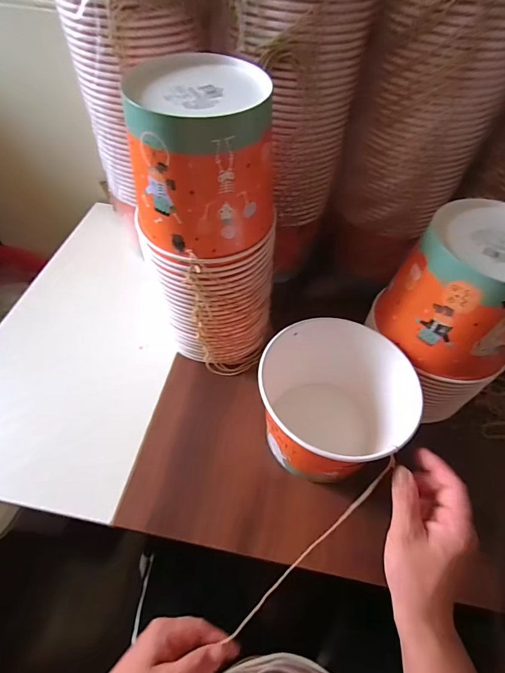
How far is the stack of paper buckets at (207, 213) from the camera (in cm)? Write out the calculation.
Edges: (205, 52), (211, 370)
Physical size ≈ 38.1 cm
Size in pixels = √((211 − 205)² + (370 − 52)²) = 318 px
Focal length ≈ 360 px
Distance from the camera = focal length × physical size ÷ size in pixels = 360 × 38.1 ÷ 318 = 43.1 cm
